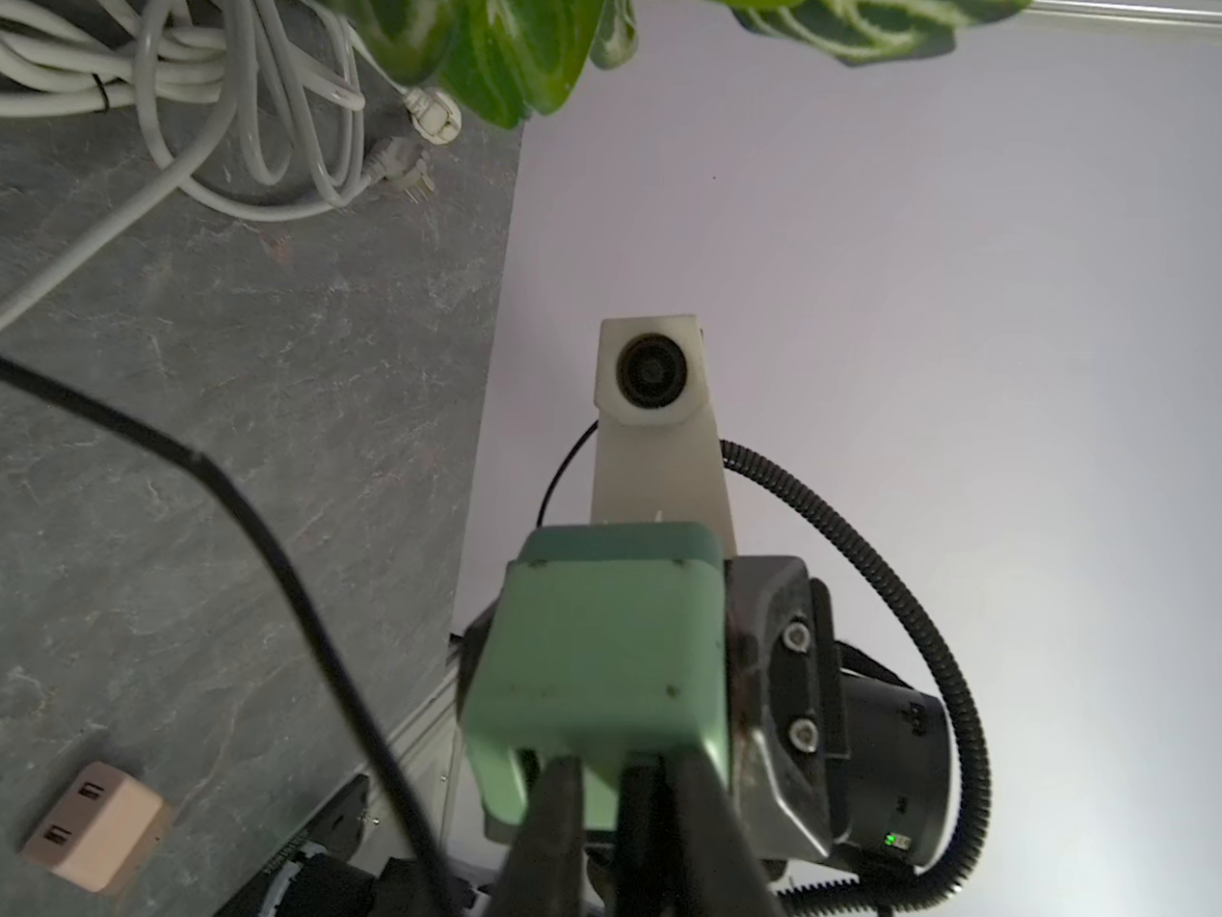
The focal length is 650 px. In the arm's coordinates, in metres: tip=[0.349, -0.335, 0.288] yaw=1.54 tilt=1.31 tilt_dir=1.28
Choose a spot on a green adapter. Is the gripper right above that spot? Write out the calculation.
Green adapter: at (599, 639)
Going straight down, the gripper lands at: (611, 787)
Gap right in the image ≈ 0.015 m
Gap up in the image ≈ 0.012 m
Image right, in the arm's axes = (cos(yaw), sin(yaw)) = (cos(1.54), sin(1.54)) = (0.031, 1.000)
Image up, in the arm's axes = (-sin(yaw), cos(yaw)) = (-1.000, 0.031)
Move = gap right · image right + gap up · image up = 0.015 · (0.031, 1.000) + 0.012 · (-1.000, 0.031) = (-0.012, 0.015) m
Goal = tip + move = (0.349, -0.335) + (-0.012, 0.015) = (0.337, -0.320) m
Length of the move = √((-0.012)² + 0.015²) = 0.019 m
Lined up (within 0.02 m)? 0.019 < 0.02, so yes
